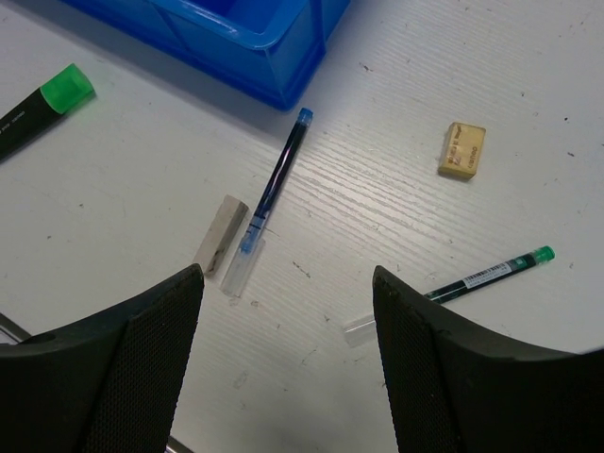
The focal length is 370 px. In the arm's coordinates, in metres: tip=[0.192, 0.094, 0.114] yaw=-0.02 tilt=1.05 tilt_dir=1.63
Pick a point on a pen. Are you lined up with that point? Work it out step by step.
Pen: at (248, 249)
Spot straight below the gripper: (313, 280)
Error right in the picture ≈ -0.044 m
Error up in the picture ≈ 0.021 m
Picture right, in the arm's axes = (cos(yaw), sin(yaw)) = (cos(-0.02), sin(-0.02)) = (1.000, -0.020)
Picture up, in the arm's axes = (-sin(yaw), cos(yaw)) = (0.020, 1.000)
Move = error right * picture right + error up * picture up = -0.044 * (1.000, -0.020) + 0.021 * (0.020, 1.000) = (-0.044, 0.022) m
Target = tip + move = (0.192, 0.094) + (-0.044, 0.022) = (0.148, 0.116) m
Distance to move = sqrt((-0.044)^2 + 0.022^2) = 0.049 m
Lined up (within 0.02 m)? 0.049 >= 0.02, so no
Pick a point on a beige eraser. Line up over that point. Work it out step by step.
Beige eraser: at (462, 151)
Spot straight below the gripper: (313, 280)
Error right in the picture ≈ 0.099 m
Error up in the picture ≈ 0.085 m
Picture right, in the arm's axes = (cos(yaw), sin(yaw)) = (cos(-0.02), sin(-0.02)) = (1.000, -0.020)
Picture up, in the arm's axes = (-sin(yaw), cos(yaw)) = (0.020, 1.000)
Move = error right * picture right + error up * picture up = 0.099 * (1.000, -0.020) + 0.085 * (0.020, 1.000) = (0.101, 0.083) m
Target = tip + move = (0.192, 0.094) + (0.101, 0.083) = (0.293, 0.177) m
Distance to move = sqrt(0.101^2 + 0.083^2) = 0.131 m
Lined up to begin with (within 0.02 m)? 0.131 >= 0.02, so no
